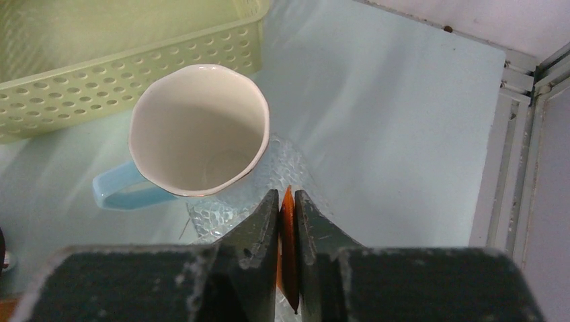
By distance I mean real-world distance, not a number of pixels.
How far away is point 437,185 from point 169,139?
241 mm

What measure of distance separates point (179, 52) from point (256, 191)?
0.450 feet

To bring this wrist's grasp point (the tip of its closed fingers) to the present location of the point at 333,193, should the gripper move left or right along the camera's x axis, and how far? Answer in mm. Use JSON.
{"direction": "right", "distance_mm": 43}

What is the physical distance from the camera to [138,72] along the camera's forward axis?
24.4 cm

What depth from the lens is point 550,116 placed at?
13.12 inches

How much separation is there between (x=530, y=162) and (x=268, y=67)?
0.310 meters

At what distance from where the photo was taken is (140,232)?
0.256 m

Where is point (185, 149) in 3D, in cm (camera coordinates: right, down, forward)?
(-7.6, -0.9, 21.8)

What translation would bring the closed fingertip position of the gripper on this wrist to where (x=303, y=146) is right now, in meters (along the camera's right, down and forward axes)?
(0.017, -0.033, 0.137)

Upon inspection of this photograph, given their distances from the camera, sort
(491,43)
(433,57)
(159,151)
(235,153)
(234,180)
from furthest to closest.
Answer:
1. (491,43)
2. (433,57)
3. (235,153)
4. (159,151)
5. (234,180)

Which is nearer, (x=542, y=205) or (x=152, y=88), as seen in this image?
(x=152, y=88)

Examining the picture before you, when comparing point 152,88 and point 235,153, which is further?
point 235,153

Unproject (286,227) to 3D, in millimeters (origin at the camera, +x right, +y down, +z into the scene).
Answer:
(0, 25, 111)

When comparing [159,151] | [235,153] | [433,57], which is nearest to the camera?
[159,151]

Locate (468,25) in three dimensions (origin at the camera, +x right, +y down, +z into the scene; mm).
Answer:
(220, -166, 346)

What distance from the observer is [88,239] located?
0.253m

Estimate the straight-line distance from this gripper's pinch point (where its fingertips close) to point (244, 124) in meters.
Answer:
0.089

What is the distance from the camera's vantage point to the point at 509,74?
0.337 m

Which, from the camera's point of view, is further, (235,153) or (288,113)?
(288,113)

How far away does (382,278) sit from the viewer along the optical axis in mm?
33

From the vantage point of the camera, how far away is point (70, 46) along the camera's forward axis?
1.033ft

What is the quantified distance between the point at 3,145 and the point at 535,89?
1.913ft

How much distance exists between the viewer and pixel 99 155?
0.278 m

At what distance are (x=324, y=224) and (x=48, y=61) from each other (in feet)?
1.202

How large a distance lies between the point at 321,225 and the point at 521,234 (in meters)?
0.310

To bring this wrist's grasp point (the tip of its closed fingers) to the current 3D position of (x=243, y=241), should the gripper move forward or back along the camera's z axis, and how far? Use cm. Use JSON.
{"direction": "back", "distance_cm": 6.7}

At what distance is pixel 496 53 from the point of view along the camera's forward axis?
0.328 m
